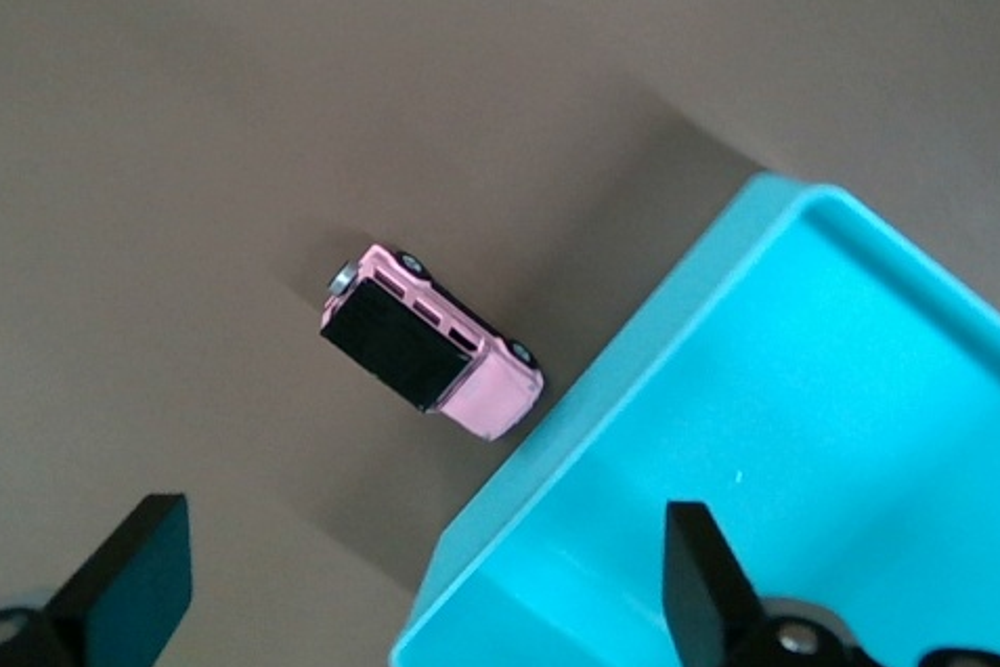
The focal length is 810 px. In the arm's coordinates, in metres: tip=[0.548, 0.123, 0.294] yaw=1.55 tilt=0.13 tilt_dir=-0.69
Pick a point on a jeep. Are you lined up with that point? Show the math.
Jeep: at (428, 342)
Going straight down, the gripper lands at: (504, 214)
Gap right in the picture ≈ -0.038 m
Gap up in the picture ≈ -0.059 m
Picture right, in the arm's axes = (cos(yaw), sin(yaw)) = (cos(1.55), sin(1.55)) = (0.021, 1.000)
Picture up, in the arm's axes = (-sin(yaw), cos(yaw)) = (-1.000, 0.021)
Move = gap right × picture right + gap up × picture up = -0.038 × (0.021, 1.000) + (-0.059) × (-1.000, 0.021) = (0.058, -0.039) m
Target = tip + move = (0.548, 0.123) + (0.058, -0.039) = (0.606, 0.084) m
Distance to move = √(0.058² + (-0.039)²) = 0.070 m
Lined up (within 0.02 m)? 0.070 ≥ 0.02, so no
